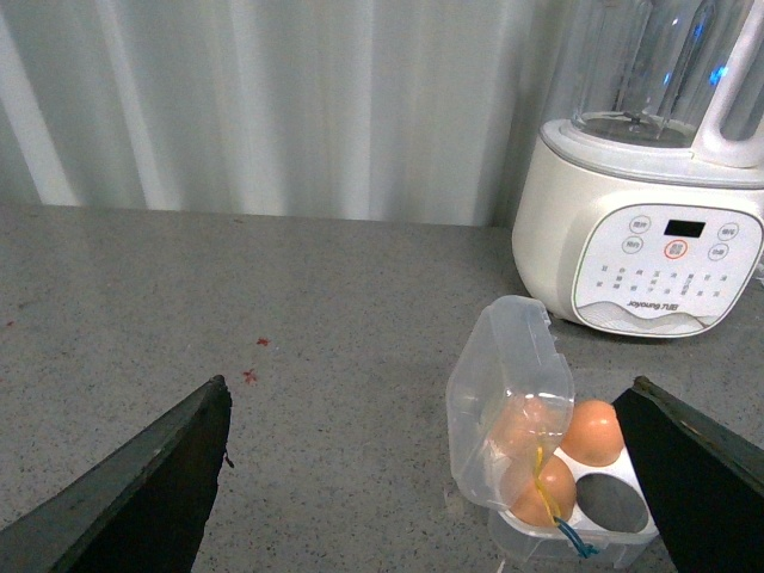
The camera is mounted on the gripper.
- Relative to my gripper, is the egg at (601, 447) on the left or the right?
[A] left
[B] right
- B
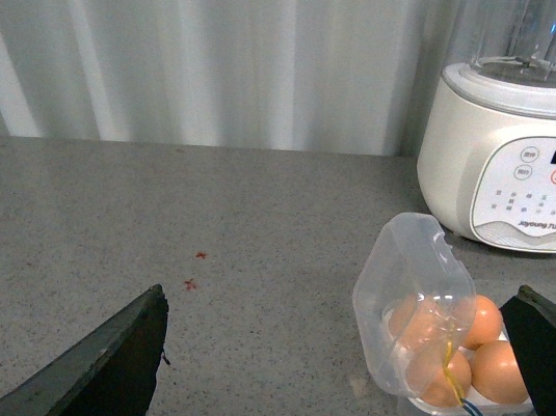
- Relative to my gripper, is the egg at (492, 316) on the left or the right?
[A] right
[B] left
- A
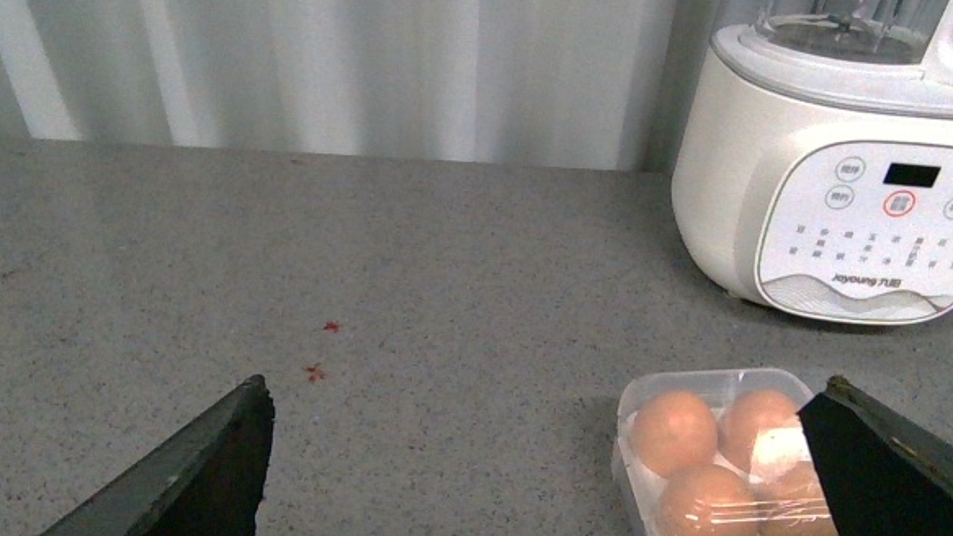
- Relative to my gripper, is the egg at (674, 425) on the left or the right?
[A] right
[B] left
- A
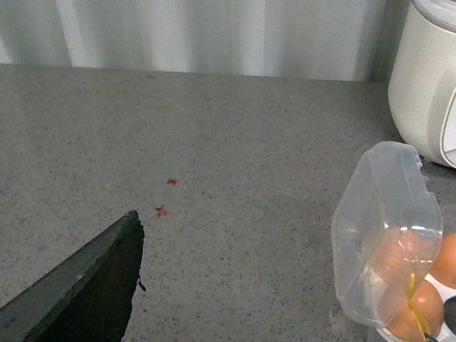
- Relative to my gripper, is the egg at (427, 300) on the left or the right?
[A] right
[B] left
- A
